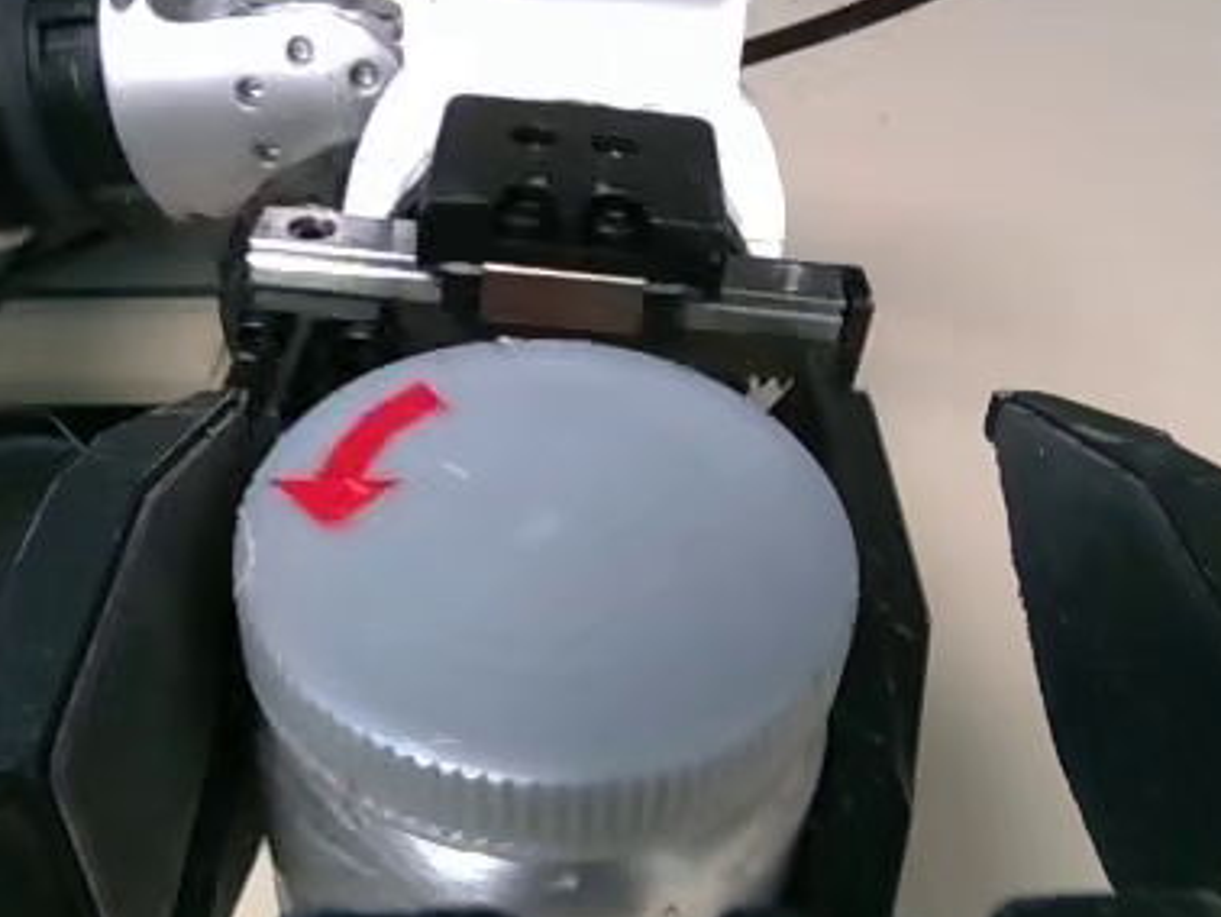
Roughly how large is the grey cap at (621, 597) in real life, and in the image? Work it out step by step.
Real span ≈ 4.8 cm
Edge pixels: (237, 597), (854, 597)
Span in the image = 854 − 237 = 617 px
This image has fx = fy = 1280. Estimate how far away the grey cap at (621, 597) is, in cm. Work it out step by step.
Distance = focal length × real span ÷ span in the image = 1280 × 4.8 ÷ 617 = 10.0 cm
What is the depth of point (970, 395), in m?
0.378
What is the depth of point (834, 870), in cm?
11.2
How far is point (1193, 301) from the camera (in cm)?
41.2
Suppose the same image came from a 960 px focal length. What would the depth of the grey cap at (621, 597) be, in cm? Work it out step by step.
Distance = focal length × real span ÷ span in the image = 960 × 4.8 ÷ 617 = 7.5 cm
